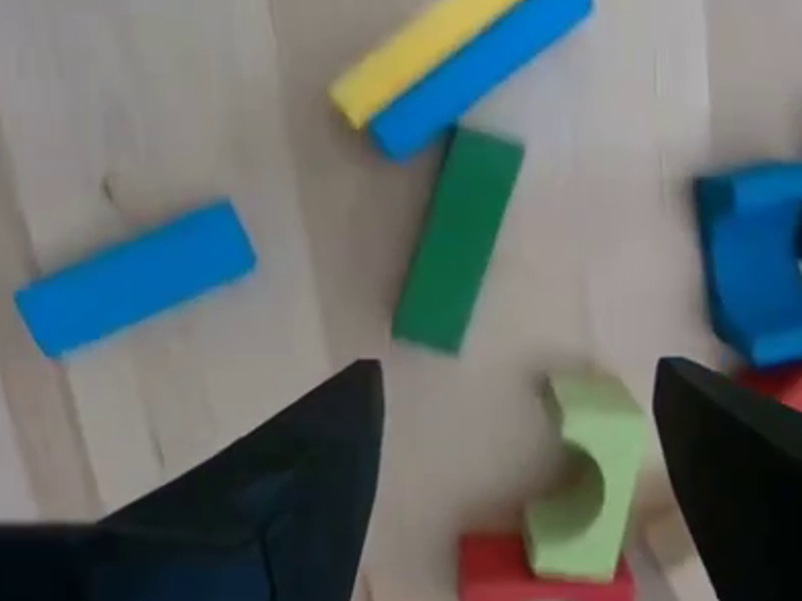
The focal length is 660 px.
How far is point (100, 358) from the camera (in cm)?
23.2
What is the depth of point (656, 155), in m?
0.224
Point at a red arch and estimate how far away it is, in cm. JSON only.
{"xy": [528, 593], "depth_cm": 22.5}
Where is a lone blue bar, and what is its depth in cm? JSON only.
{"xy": [135, 277], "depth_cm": 21.1}
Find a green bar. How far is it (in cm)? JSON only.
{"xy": [457, 238], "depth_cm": 21.3}
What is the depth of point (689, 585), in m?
0.226
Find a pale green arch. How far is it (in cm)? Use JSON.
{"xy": [593, 474], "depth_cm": 22.9}
